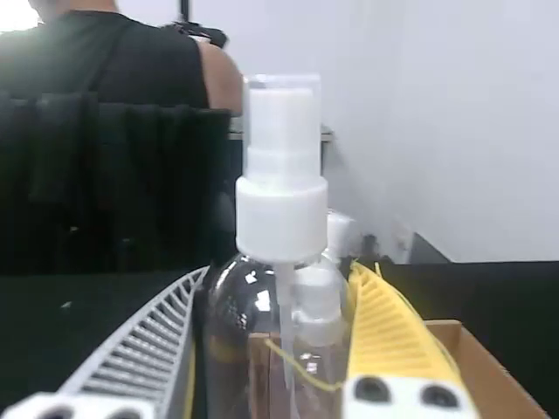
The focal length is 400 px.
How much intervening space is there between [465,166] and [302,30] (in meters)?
0.886

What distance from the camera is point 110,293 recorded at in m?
0.417

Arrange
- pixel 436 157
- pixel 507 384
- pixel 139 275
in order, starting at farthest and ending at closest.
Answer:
pixel 436 157 > pixel 139 275 > pixel 507 384

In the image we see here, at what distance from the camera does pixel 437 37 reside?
125.9 centimetres

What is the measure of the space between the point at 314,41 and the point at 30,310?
1.515 m

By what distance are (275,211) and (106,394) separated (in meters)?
0.052

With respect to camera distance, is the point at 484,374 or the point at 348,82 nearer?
the point at 484,374

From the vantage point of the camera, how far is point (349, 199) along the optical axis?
5.686 ft

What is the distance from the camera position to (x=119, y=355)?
86 mm

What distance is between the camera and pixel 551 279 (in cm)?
48.6

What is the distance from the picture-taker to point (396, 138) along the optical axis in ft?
5.019

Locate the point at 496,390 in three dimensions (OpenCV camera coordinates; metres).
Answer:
(0.145, 0.119, 0.254)

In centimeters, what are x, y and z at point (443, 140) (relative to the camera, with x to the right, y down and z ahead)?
(53.1, -19.7, 121.7)

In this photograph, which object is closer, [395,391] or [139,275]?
[395,391]

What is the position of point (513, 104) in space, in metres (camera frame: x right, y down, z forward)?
(0.572, -0.235, 0.936)

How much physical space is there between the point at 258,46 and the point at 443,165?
2.949 ft

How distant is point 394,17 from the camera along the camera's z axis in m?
1.531

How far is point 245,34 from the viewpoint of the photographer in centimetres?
164.1

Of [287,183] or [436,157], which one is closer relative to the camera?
[287,183]

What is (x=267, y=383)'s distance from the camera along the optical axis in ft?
0.330

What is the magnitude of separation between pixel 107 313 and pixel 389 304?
0.342m

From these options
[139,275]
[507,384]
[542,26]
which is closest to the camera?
[507,384]

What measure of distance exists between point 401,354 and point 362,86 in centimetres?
165.7
